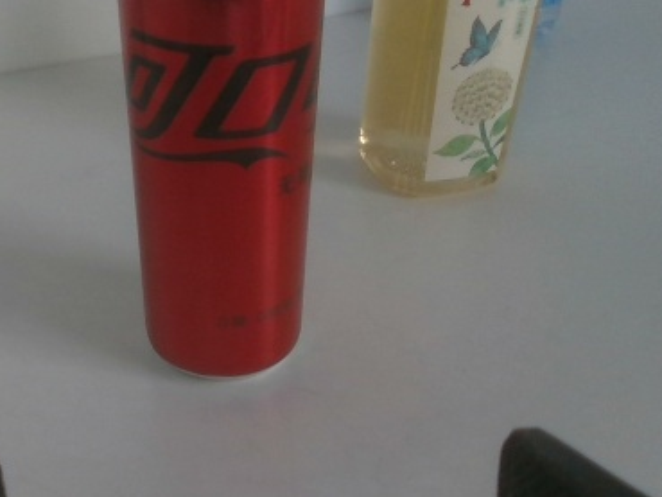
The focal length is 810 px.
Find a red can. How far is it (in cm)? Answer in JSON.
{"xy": [221, 167], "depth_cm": 22.1}
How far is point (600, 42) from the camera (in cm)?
58.2
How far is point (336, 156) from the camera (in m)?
0.441
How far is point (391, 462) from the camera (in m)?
0.257
